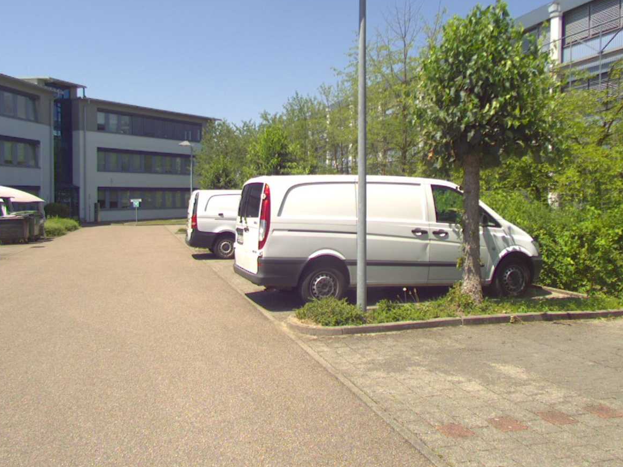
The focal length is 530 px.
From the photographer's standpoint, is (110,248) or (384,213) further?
(110,248)

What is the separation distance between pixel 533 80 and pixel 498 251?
2.91 m

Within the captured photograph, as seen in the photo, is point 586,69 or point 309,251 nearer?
point 309,251

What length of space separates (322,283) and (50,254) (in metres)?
13.3

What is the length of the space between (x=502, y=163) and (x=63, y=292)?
7264 mm

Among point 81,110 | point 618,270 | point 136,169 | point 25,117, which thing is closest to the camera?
point 618,270

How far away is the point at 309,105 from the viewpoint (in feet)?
126

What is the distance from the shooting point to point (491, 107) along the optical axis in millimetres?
6736

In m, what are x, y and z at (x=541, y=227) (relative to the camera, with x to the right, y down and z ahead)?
(3.96, -0.11, 9.51)

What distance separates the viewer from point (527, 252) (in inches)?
337

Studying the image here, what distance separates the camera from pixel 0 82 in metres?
33.0

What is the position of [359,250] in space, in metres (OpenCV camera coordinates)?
(0.66, 0.22, 7.61)

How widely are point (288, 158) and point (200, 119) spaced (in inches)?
1444

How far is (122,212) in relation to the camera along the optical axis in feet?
149

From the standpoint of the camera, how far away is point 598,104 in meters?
13.0

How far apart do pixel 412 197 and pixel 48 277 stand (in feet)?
26.2

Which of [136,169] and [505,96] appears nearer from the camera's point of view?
[505,96]

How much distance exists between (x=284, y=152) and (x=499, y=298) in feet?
32.7

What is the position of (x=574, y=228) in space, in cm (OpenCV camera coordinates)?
(436, -10, 920)

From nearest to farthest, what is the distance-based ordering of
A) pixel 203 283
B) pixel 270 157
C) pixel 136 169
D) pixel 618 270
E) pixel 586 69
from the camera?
1. pixel 618 270
2. pixel 203 283
3. pixel 586 69
4. pixel 270 157
5. pixel 136 169

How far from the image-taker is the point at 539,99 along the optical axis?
6.52 meters

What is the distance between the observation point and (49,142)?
38.2 m

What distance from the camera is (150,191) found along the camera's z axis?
156 ft
